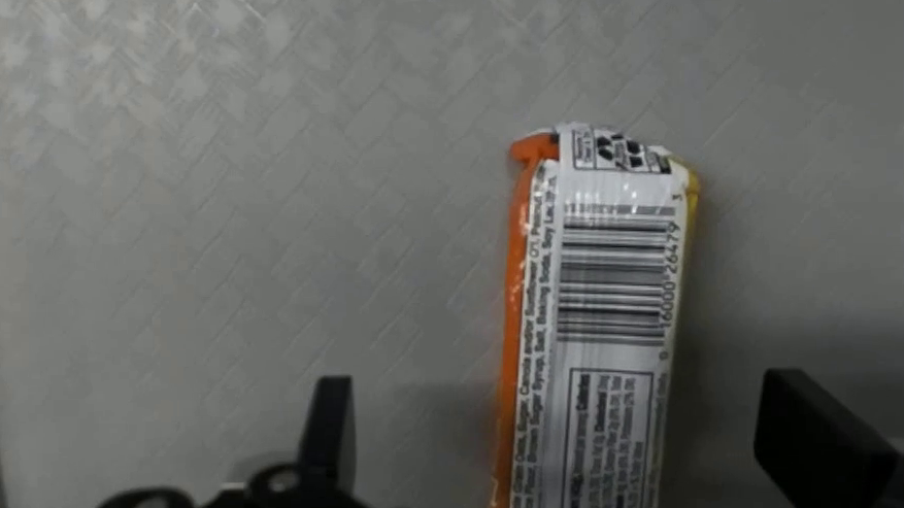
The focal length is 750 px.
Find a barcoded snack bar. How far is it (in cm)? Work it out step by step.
Position in the image: (602, 208)
Endpoints: (504, 342), (672, 353)
Size in pixels = √((672 - 504)² + (353 - 342)²) = 168 px
Physical size ≈ 3.9 cm
Distance from the camera = focal length · physical size / size in pixels = 750 · 3.9 / 168 = 17.4 cm
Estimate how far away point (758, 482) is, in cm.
20.6
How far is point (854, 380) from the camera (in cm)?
19.9
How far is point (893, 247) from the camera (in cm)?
19.3
